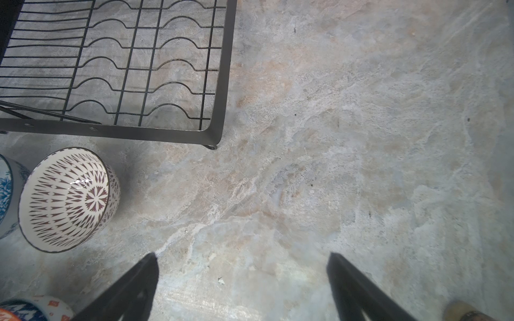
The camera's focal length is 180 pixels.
Q: Is the white lattice bowl at 66,199 inside 580 millimetres of the manipulator's finger tips? (yes/no)
A: yes
